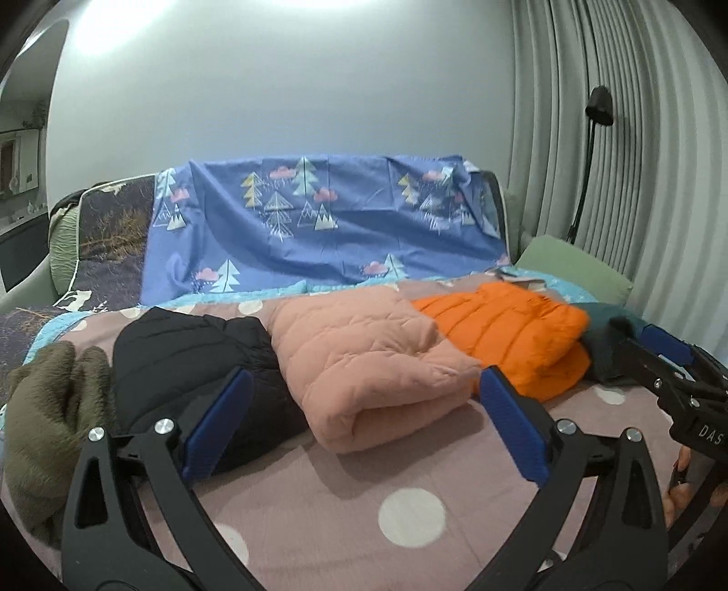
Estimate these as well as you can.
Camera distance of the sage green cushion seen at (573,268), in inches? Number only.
34.3

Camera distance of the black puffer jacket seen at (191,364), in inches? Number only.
10.9

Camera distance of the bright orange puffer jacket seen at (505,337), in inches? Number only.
14.4

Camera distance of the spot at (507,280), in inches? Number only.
32.3

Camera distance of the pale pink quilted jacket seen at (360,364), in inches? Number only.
10.9

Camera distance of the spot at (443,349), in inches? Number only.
13.3

